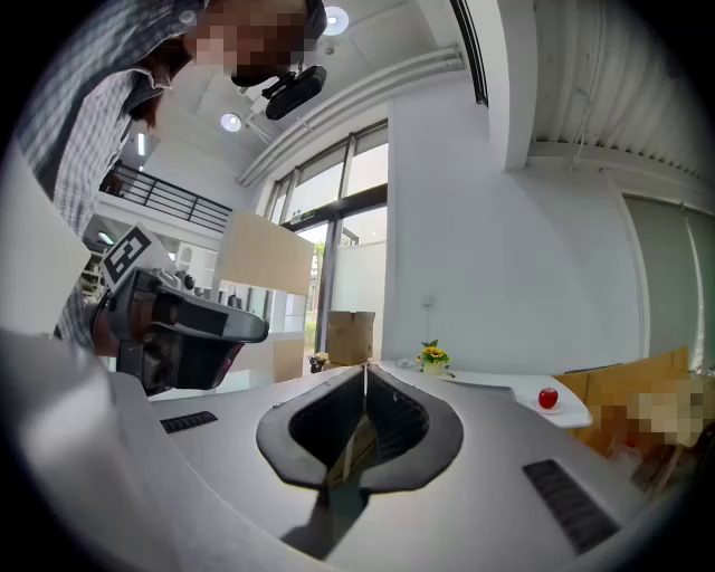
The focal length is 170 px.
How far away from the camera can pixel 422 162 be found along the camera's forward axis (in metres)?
1.509

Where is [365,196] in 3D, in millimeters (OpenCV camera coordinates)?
(28, -1196, 2123)

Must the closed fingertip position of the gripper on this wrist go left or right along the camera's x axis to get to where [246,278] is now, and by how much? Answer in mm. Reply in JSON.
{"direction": "left", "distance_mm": 1047}

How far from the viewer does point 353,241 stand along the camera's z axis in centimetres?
232.0

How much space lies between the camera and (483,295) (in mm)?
1088

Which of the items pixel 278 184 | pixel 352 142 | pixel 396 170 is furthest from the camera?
pixel 278 184

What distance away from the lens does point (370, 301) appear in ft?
6.351

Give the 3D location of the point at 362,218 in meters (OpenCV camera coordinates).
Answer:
(-0.018, -0.939, 2.296)

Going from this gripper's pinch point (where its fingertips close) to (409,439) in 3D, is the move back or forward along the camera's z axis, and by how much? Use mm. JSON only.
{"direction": "back", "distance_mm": 45}

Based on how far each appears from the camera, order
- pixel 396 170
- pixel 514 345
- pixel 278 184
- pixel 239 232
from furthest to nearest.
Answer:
pixel 278 184 → pixel 396 170 → pixel 239 232 → pixel 514 345

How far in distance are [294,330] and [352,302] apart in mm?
761

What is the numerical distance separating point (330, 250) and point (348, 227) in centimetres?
45.6

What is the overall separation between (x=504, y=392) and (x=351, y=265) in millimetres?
1964

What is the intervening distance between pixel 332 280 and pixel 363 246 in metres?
0.627

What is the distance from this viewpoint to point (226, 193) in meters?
3.888

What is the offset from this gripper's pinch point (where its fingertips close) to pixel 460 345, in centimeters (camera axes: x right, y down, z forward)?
(72.1, 39.8, 99.9)

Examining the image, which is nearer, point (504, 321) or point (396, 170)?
point (504, 321)

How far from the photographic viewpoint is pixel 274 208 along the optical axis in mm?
4005

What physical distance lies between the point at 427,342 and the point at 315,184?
11.406 feet

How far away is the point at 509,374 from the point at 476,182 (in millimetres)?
1574

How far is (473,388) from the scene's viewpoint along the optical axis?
0.663 meters

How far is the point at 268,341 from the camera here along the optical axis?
1516mm

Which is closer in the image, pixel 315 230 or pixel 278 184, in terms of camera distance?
pixel 315 230

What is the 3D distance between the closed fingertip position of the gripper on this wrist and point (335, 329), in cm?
127.6

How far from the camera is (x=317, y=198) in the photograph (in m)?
2.951

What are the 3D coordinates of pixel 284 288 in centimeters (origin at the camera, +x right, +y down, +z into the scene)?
(-83.6, 4.4, 167.7)

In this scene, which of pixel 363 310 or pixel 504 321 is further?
pixel 363 310
